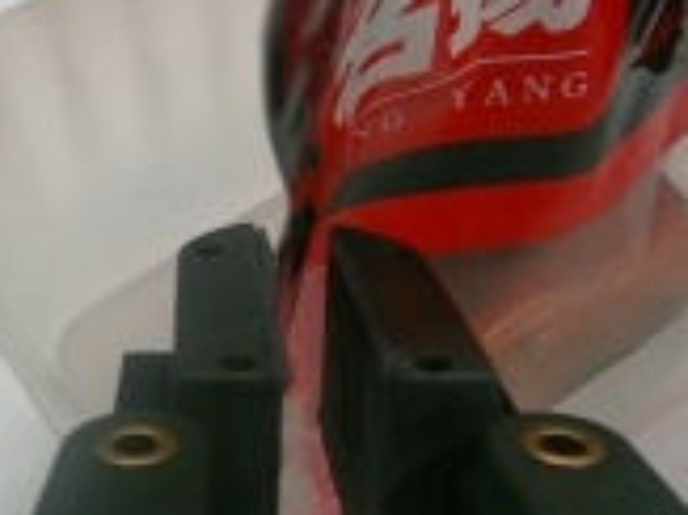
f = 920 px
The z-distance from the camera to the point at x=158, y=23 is 17.1 cm.
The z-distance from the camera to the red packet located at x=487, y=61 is 9.7 cm.
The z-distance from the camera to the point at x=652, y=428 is 20.2 cm.
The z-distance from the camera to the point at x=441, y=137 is 9.7 cm.
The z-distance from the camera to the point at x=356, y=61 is 8.8 cm.
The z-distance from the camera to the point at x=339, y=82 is 8.9 cm.
